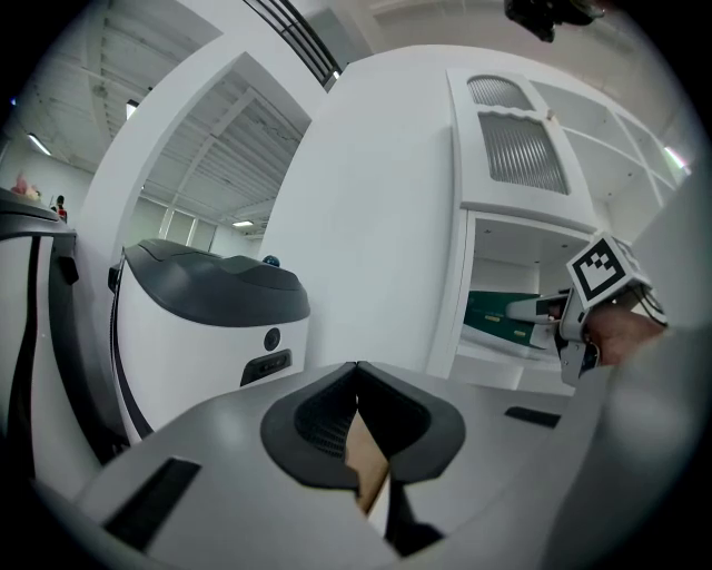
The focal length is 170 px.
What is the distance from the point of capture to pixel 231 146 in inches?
57.92

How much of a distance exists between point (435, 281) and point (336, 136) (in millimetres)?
1013

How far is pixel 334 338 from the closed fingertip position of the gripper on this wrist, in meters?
0.55

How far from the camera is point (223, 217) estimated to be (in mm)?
3779

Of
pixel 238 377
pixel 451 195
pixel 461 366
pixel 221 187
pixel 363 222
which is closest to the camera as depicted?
pixel 238 377

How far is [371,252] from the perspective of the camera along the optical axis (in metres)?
0.61

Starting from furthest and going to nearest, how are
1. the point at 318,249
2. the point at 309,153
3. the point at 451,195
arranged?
the point at 309,153 > the point at 318,249 > the point at 451,195

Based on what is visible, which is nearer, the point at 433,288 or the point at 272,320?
the point at 272,320

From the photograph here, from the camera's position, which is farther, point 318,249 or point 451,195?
point 318,249

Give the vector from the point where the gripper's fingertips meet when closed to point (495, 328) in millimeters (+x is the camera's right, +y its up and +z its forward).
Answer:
(227, -22, 117)

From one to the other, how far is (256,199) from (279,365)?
3.70m

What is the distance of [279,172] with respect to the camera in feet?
6.71

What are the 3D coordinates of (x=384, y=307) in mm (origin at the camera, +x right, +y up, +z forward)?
(100, -81, 559)

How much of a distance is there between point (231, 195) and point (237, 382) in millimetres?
3906

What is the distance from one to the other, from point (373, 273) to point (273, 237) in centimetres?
67.2

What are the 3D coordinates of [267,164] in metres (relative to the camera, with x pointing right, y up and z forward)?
(-1.206, 1.657, 1.877)

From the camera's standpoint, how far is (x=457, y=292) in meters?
0.25

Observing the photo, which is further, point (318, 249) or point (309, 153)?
point (309, 153)

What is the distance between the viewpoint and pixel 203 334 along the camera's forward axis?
0.21 metres

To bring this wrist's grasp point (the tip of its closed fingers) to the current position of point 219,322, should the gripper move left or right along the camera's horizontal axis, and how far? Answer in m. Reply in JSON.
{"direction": "left", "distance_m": 0.232}

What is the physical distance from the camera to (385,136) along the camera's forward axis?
65.8cm

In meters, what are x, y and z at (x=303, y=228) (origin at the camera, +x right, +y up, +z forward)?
(-0.259, 0.276, 0.798)

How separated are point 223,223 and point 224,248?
2.884ft

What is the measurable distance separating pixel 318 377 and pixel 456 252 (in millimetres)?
285

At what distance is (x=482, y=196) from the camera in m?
0.24

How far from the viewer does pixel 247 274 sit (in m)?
0.28

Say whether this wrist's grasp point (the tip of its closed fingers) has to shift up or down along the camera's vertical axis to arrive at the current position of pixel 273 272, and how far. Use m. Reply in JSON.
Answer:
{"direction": "up", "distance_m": 0.079}
